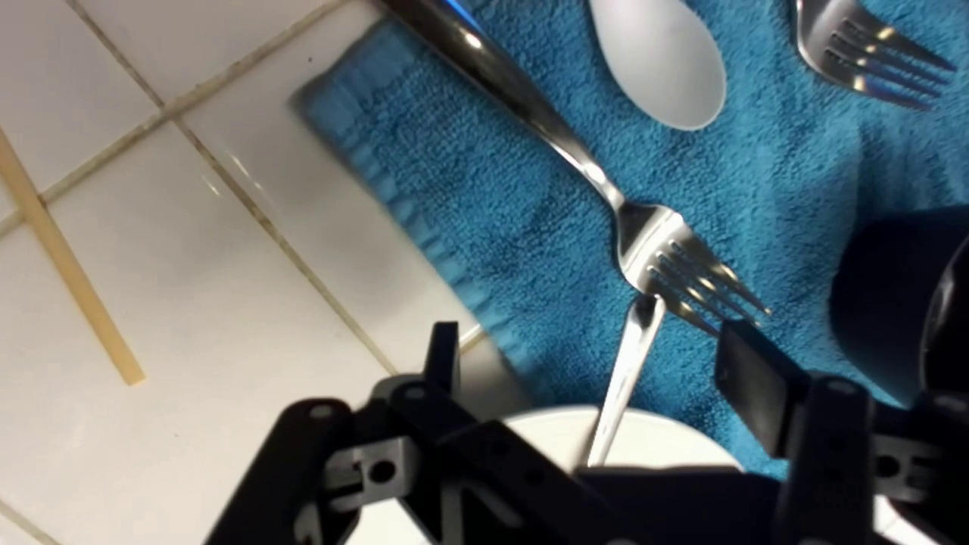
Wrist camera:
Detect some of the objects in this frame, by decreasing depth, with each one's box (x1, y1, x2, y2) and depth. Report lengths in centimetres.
1. blue towel: [298, 0, 969, 476]; 21.2 cm
2. silver utensil handle: [585, 294, 666, 467]; 20.8 cm
3. silver metal fork: [794, 0, 955, 109]; 20.0 cm
4. silver metal fork: [382, 0, 770, 335]; 20.0 cm
5. white plate: [347, 406, 743, 545]; 19.7 cm
6. dark blue mug: [830, 205, 969, 406]; 19.5 cm
7. white plastic spoon: [590, 0, 726, 130]; 18.1 cm
8. silver utensil handle: [381, 0, 625, 210]; 16.0 cm
9. wooden chopstick: [0, 129, 145, 385]; 14.7 cm

